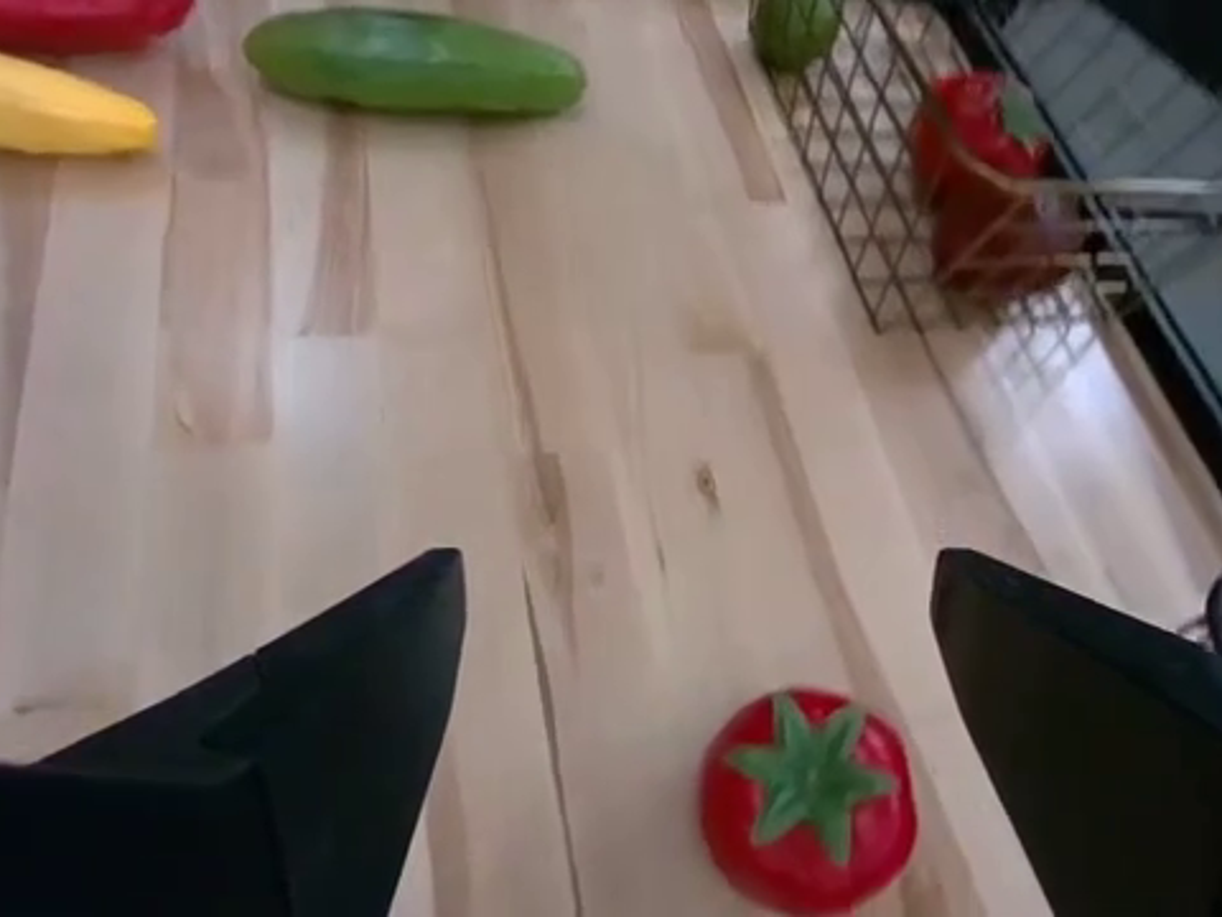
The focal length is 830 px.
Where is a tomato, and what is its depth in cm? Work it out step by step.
Location: (808, 780)
Edge pixels: (701, 801), (912, 801)
Span in pixels = 912 - 701 = 211 px
Real span ≈ 6.2 cm
Depth = focal length × real span / span in pixels = 830 × 6.2 / 211 = 24.4 cm
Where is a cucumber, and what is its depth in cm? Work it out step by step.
Location: (406, 62)
Edge pixels: (242, 47), (585, 78)
Span in pixels = √((585 - 242)² + (78 - 47)²) = 344 px
Real span ≈ 16.5 cm
Depth = focal length × real span / span in pixels = 830 × 16.5 / 344 = 39.8 cm
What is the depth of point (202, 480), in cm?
30.7
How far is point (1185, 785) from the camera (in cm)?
6.6
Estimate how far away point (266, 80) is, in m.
0.405
